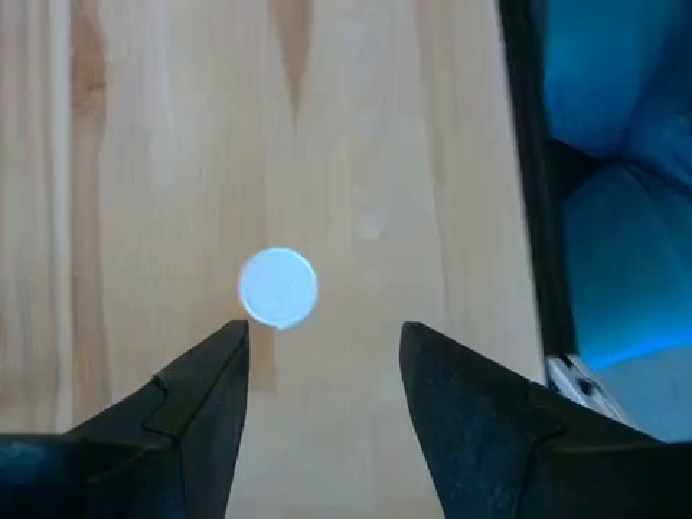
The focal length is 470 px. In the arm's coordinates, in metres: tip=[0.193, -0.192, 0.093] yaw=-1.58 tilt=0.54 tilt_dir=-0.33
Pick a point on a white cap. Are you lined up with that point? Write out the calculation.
White cap: pixel (277, 286)
Going straight down, the gripper lands at: (267, 341)
Gap right in the image ≈ -0.005 m (measured parallel to the ground, though from here the point appears right of the landing spot)
Gap up in the image ≈ 0.019 m
Image right, in the arm's axes = (cos(yaw), sin(yaw)) = (cos(-1.58), sin(-1.58)) = (-0.009, -1.000)
Image up, in the arm's axes = (-sin(yaw), cos(yaw)) = (1.000, -0.009)
Move = gap right * image right + gap up * image up = -0.005 * (-0.009, -1.000) + 0.019 * (1.000, -0.009) = (0.019, 0.005) m
New position = tip + move = (0.193, -0.192) + (0.019, 0.005) = (0.212, -0.187) m
Length of the move = sqrt(0.019^2 + 0.005^2) = 0.01965 m
Lined up (within 0.02 m)? 0.01965 < 0.02, so yes
